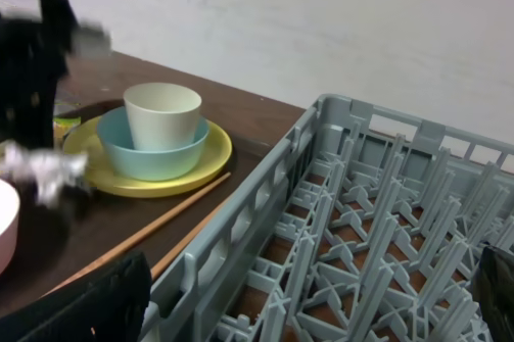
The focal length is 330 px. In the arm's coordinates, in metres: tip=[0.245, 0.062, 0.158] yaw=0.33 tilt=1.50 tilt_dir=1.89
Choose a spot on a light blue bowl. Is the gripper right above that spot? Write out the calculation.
Light blue bowl: pixel (154, 165)
Where the gripper would land: below the picture
Error right in the picture ≈ -0.142 m
Error up in the picture ≈ 0.231 m
Picture right, in the arm's axes = (cos(yaw), sin(yaw)) = (cos(0.33), sin(0.33)) = (0.946, 0.324)
Picture up, in the arm's axes = (-sin(yaw), cos(yaw)) = (-0.324, 0.946)
Move = error right × picture right + error up × picture up = -0.142 × (0.946, 0.324) + 0.231 × (-0.324, 0.946) = (-0.209, 0.173) m
Goal = tip + move = (0.245, 0.062) + (-0.209, 0.173) = (0.036, 0.235) m
Length of the move = √((-0.209)² + 0.173²) = 0.271 m
Lined up (within 0.02 m)? 0.271 ≥ 0.02, so no
